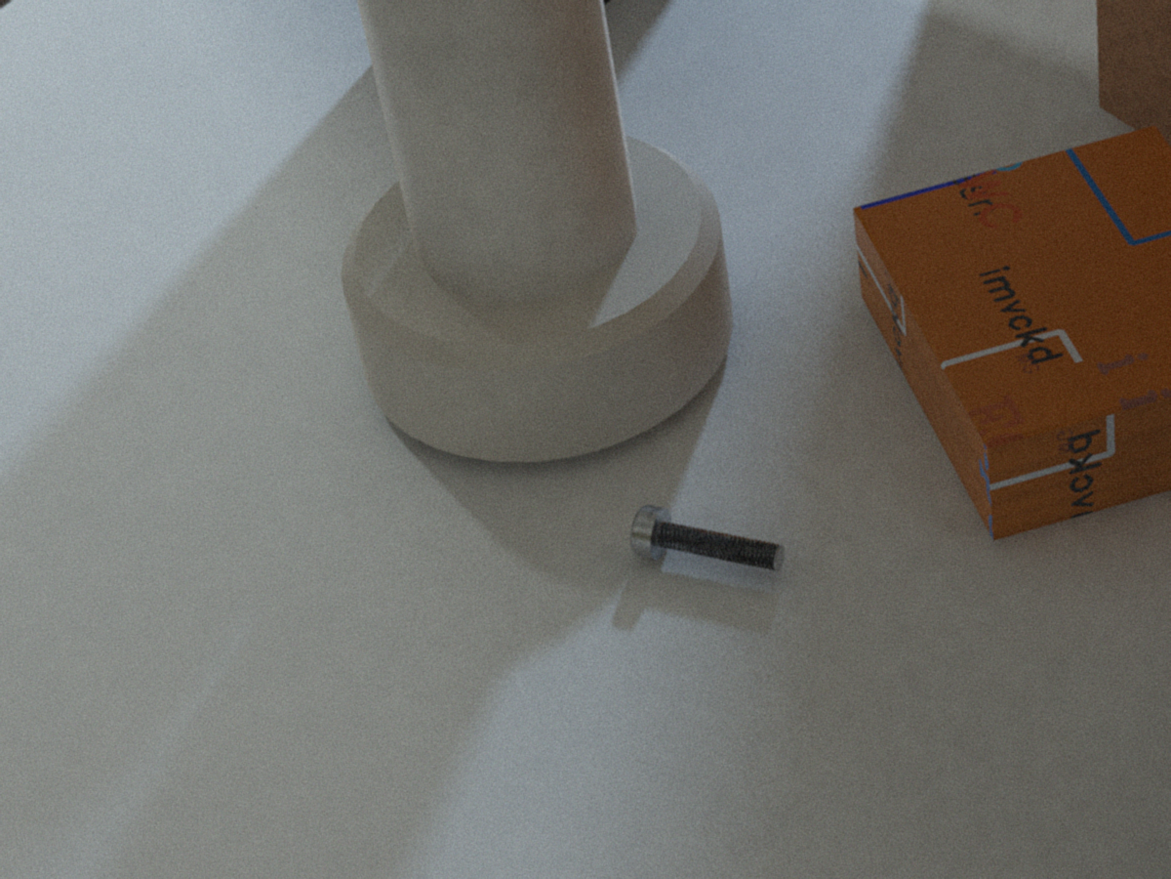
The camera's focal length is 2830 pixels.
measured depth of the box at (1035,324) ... 0.61 meters
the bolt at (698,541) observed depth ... 0.60 meters
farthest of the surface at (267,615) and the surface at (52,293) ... the surface at (52,293)
